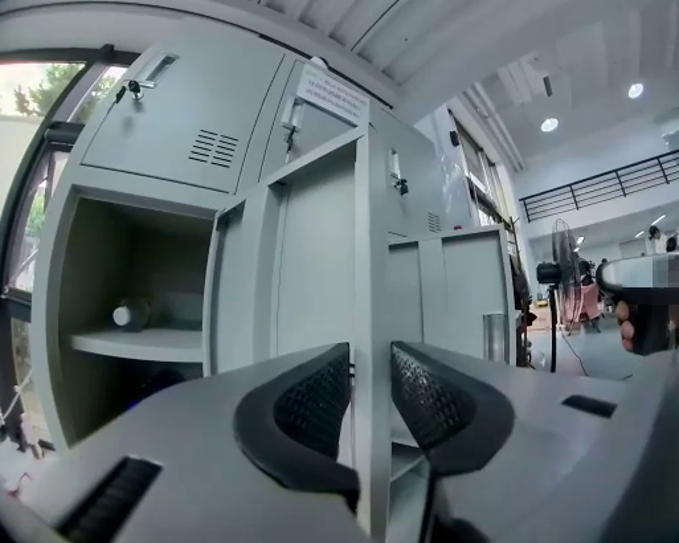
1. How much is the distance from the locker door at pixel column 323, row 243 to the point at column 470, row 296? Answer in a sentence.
The distance separating the locker door at pixel column 323, row 243 and the point at column 470, row 296 is roughly 299 millimeters.
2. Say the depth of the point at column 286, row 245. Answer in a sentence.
The estimated depth of the point at column 286, row 245 from the camera is 163 millimeters.
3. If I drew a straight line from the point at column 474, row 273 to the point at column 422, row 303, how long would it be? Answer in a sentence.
The distance from the point at column 474, row 273 to the point at column 422, row 303 is 109 millimeters.
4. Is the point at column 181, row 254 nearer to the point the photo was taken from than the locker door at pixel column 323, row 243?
nope
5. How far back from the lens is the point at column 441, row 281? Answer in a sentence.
The estimated depth of the point at column 441, row 281 from the camera is 331 millimeters.
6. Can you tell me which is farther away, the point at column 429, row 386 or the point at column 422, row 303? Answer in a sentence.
Comparing the point at column 422, row 303 and the point at column 429, row 386, the more distant object is the point at column 422, row 303.
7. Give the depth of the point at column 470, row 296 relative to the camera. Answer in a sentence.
Measured from the camera, the point at column 470, row 296 is 309 millimeters away.
